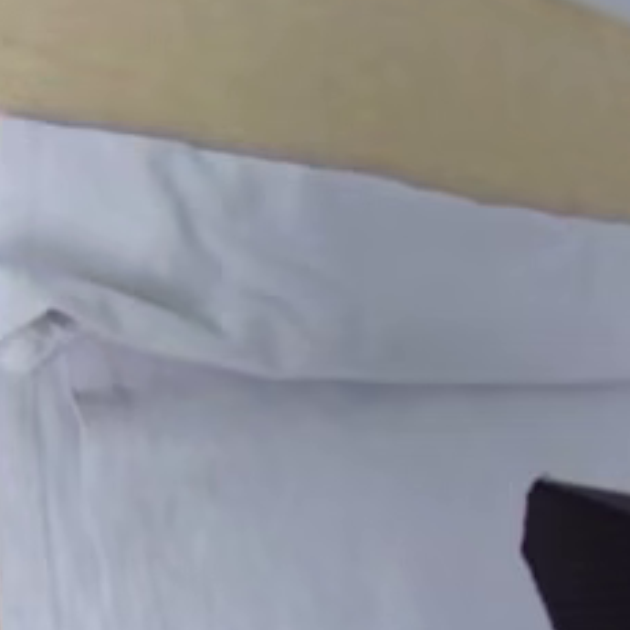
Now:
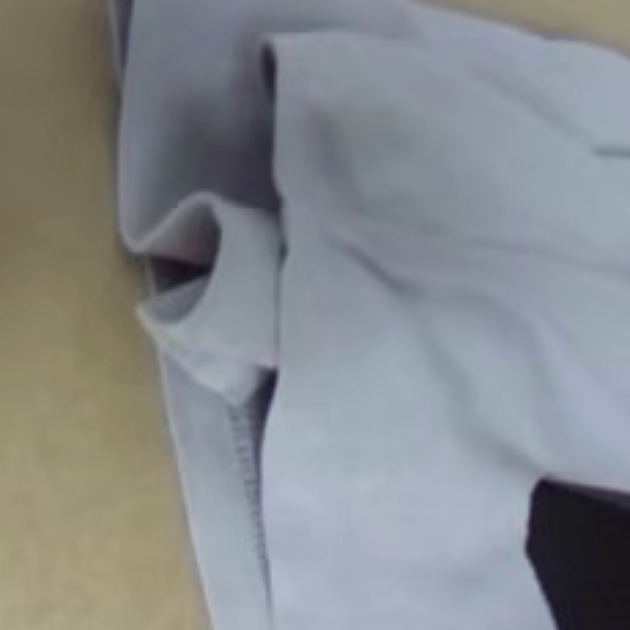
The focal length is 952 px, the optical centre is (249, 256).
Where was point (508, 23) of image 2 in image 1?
[312, 169]
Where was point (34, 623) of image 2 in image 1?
out of view
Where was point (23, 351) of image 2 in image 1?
out of view
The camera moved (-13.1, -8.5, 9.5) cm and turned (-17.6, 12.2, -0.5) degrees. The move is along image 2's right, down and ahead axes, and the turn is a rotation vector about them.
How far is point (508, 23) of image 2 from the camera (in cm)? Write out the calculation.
In image 1: (312, 169)
Lens distortion: too large to triangulate
Estimated depth: about 26.7 cm
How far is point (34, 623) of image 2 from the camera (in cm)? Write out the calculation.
In image 1: out of view, so can't triangulate
Estimated depth: about 15.5 cm
